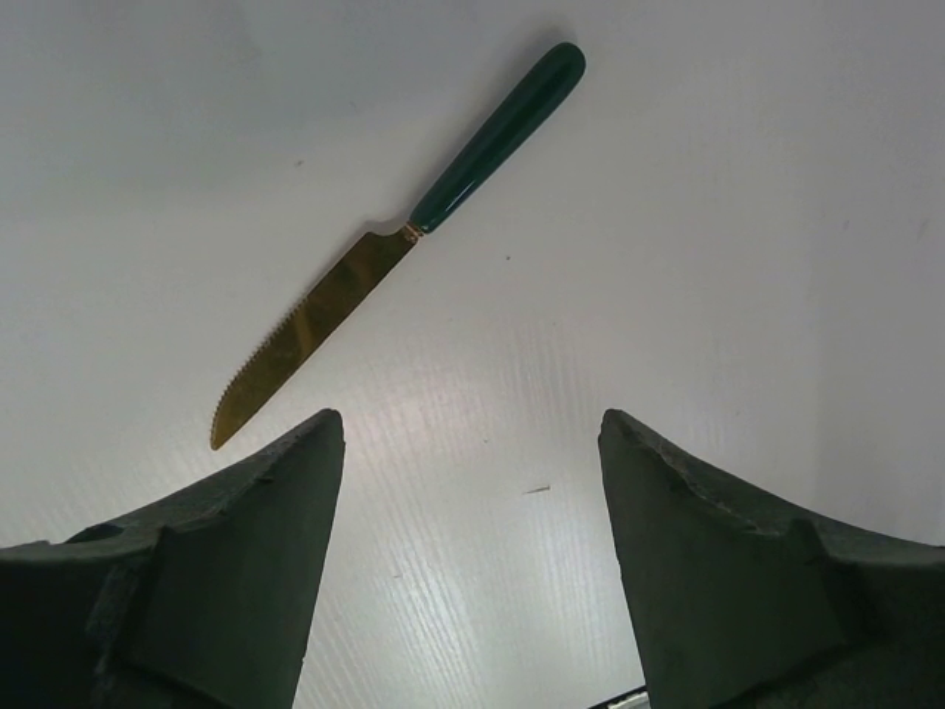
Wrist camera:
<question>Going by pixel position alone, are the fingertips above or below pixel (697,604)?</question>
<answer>above</answer>
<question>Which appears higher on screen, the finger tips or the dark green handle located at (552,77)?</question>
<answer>the dark green handle located at (552,77)</answer>
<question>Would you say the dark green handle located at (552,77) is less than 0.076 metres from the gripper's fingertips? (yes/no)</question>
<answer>no</answer>
